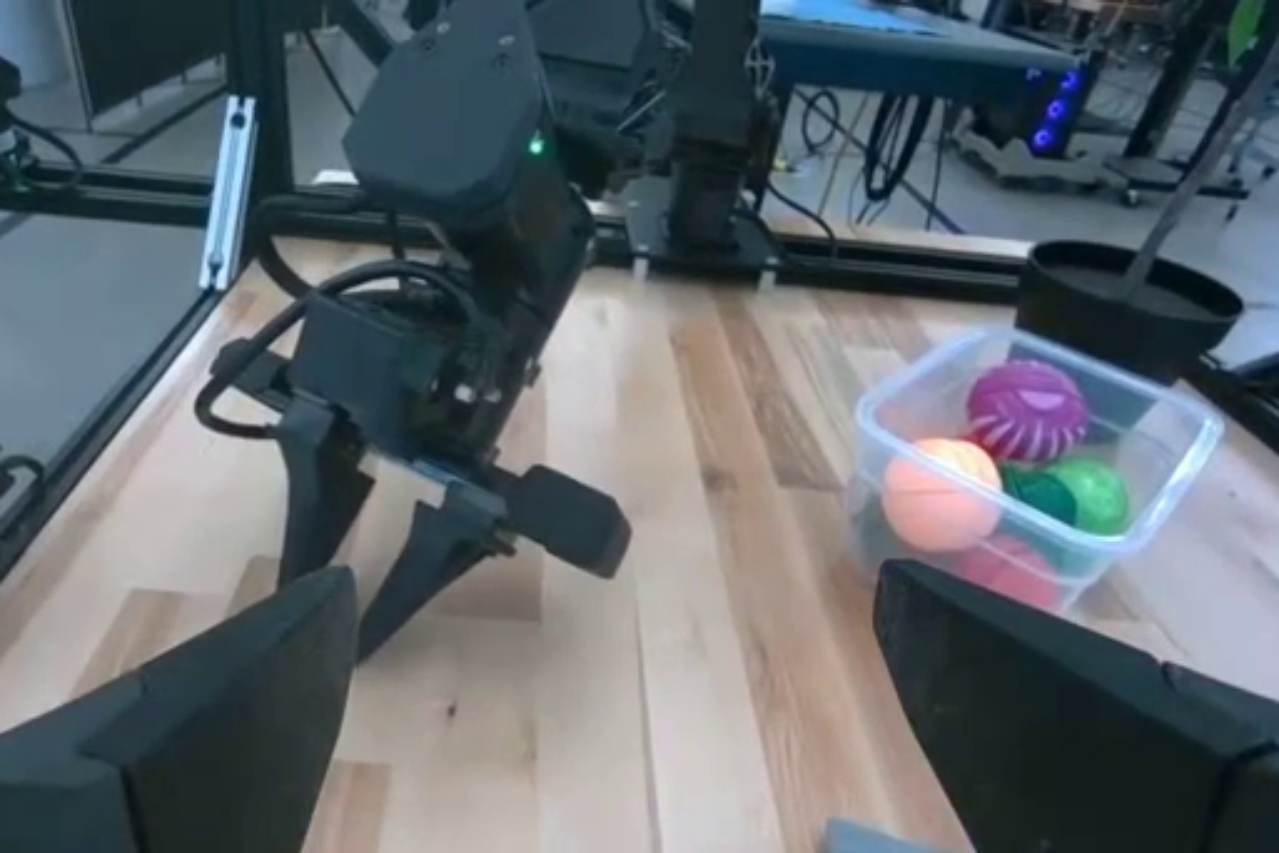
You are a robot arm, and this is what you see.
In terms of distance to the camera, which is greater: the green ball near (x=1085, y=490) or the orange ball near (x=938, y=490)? green ball
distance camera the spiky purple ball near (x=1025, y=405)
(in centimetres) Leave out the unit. 40.9
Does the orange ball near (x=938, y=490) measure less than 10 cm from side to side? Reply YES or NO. YES
